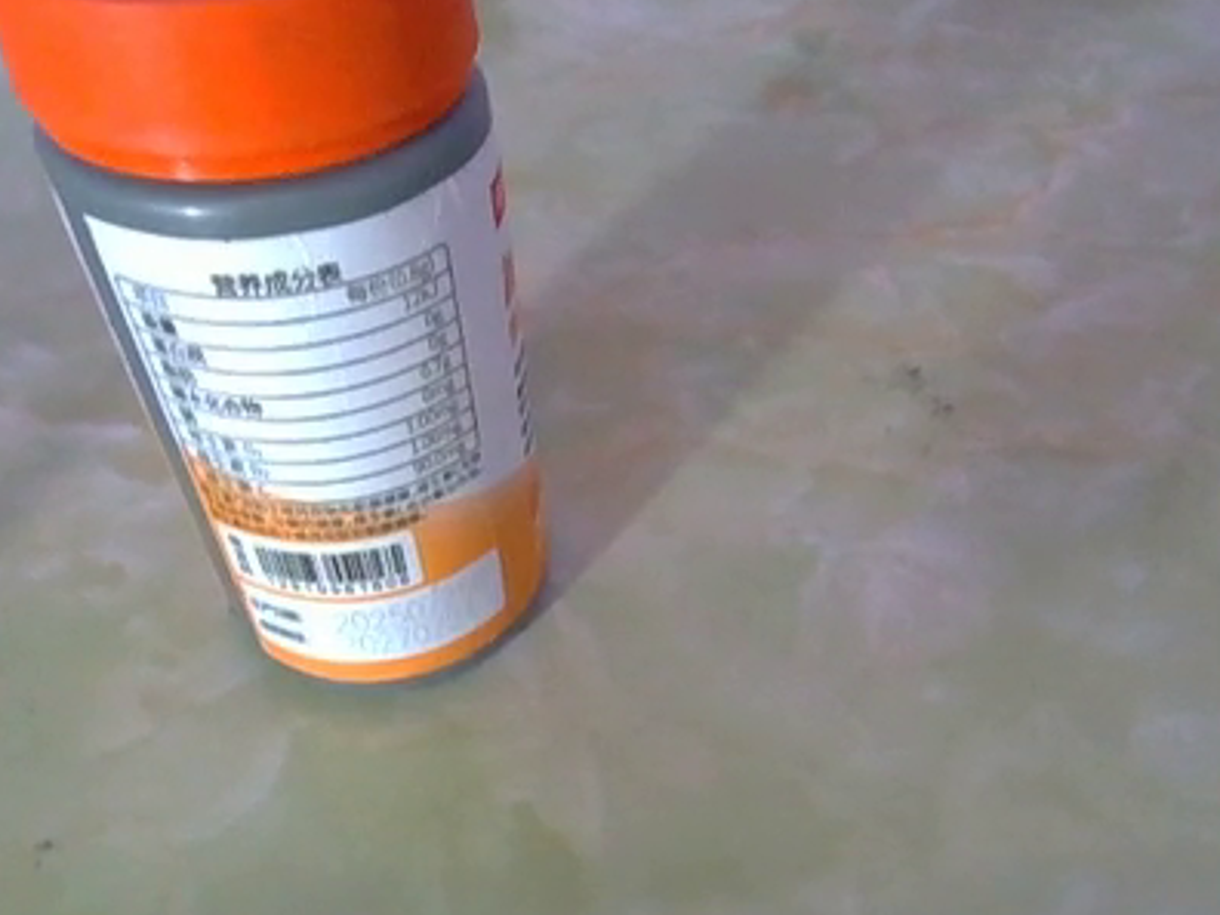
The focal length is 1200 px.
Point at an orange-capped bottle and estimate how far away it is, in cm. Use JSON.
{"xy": [241, 47], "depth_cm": 11.7}
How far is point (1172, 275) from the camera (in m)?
0.279
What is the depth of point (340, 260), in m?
0.134
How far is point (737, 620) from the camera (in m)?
0.205
